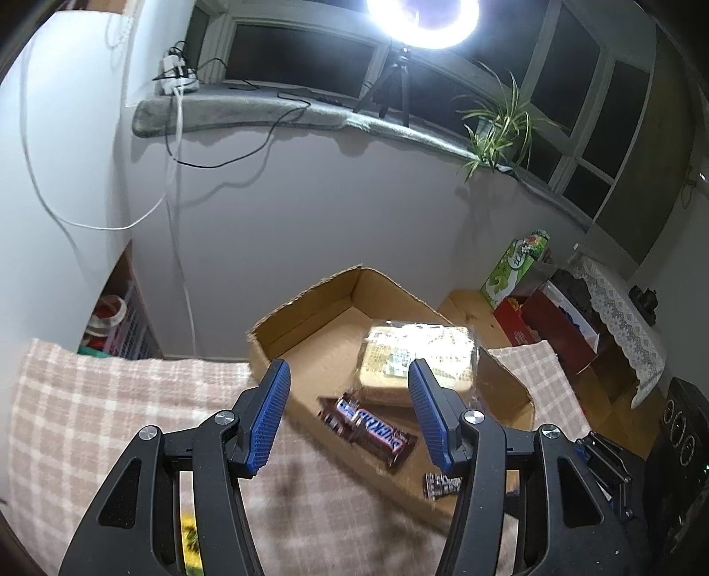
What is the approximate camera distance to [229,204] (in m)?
0.524

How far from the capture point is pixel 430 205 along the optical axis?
25.26 inches

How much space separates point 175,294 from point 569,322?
3.796 feet

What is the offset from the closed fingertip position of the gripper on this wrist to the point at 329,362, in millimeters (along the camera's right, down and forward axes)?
(-20, 36, 149)

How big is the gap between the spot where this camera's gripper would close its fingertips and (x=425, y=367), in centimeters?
3.9

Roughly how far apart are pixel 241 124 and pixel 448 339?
49.8cm

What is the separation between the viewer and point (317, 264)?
0.690m

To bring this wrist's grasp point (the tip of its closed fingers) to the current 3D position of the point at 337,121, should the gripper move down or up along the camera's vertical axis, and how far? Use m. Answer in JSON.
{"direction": "up", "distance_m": 0.369}

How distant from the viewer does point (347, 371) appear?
0.910ft

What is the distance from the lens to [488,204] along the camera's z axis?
2.207ft

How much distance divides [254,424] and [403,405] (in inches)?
7.28

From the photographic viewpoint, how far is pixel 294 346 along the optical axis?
0.926 feet

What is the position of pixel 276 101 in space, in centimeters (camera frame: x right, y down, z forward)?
(-13.6, -36.3, 40.3)

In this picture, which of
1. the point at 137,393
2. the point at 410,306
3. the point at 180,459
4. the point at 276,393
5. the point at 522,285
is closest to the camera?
the point at 180,459

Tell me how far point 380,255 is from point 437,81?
106.6cm

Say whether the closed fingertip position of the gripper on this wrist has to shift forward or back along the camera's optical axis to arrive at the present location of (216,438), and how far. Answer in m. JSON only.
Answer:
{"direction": "back", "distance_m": 0.065}

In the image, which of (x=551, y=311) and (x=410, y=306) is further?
(x=551, y=311)

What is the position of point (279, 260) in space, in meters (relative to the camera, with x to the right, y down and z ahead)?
(-0.173, -0.085, 0.655)

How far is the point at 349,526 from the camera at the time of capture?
0.546 ft

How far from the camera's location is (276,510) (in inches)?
6.40

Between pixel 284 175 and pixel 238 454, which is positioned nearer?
pixel 238 454

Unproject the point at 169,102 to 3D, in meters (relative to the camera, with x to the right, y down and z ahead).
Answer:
(-0.336, -0.359, 0.328)

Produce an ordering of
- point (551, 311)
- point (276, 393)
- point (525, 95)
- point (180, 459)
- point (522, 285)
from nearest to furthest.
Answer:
point (180, 459) → point (276, 393) → point (551, 311) → point (522, 285) → point (525, 95)

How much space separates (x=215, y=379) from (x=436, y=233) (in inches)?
25.79

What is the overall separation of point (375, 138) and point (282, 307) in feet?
1.439

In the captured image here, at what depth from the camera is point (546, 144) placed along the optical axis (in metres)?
1.322

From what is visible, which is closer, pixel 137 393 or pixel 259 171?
pixel 137 393
